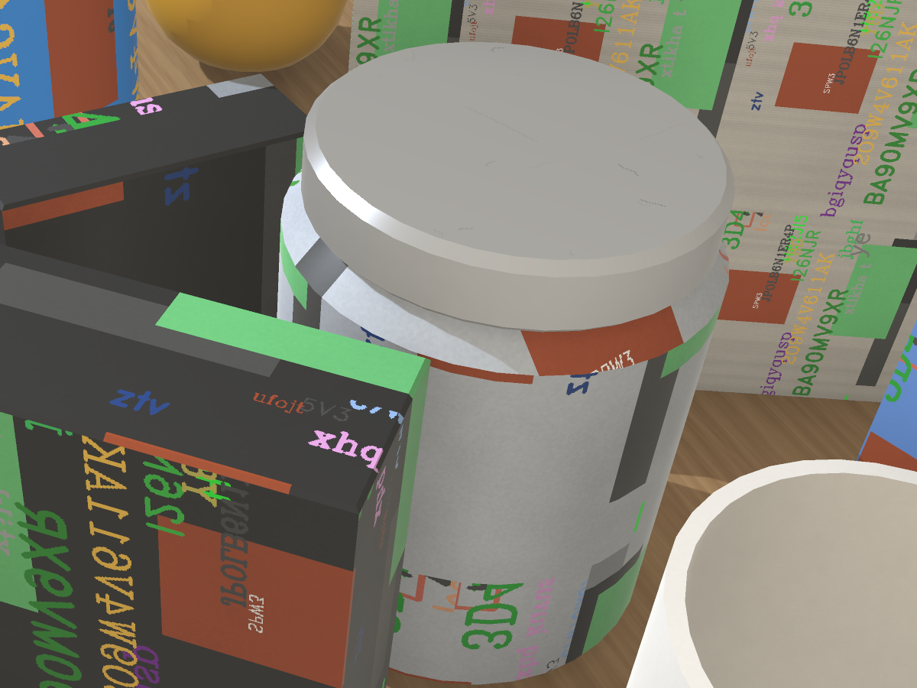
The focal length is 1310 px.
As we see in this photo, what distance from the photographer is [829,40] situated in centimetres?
29.7

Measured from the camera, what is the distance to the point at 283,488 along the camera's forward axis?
0.622 ft

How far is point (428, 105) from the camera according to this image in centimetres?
24.5

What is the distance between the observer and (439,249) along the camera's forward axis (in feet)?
0.692

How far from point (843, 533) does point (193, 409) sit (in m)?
0.106

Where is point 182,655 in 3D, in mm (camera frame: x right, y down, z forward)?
(-46, 52, 220)

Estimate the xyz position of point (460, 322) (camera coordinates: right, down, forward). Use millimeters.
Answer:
(0, -4, 219)

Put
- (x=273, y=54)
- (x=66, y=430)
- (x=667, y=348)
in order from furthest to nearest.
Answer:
(x=273, y=54)
(x=667, y=348)
(x=66, y=430)

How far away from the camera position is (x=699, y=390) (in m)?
0.365

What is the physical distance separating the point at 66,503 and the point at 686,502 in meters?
0.173

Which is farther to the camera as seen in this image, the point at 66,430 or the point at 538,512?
the point at 538,512

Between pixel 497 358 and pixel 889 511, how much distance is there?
68 millimetres

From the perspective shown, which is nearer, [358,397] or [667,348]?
[358,397]

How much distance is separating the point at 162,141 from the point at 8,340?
0.084 metres

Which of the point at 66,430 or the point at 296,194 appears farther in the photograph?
the point at 296,194

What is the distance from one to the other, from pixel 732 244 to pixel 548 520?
119 mm

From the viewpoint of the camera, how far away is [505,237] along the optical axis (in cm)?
21.4

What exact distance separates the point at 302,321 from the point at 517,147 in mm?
50

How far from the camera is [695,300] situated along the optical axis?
0.770 feet

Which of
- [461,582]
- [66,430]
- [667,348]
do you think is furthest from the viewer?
[461,582]

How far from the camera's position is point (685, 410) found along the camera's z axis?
25.4 cm

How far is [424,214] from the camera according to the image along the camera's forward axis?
216mm

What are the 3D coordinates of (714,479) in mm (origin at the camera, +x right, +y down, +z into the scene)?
(66, 35, 338)
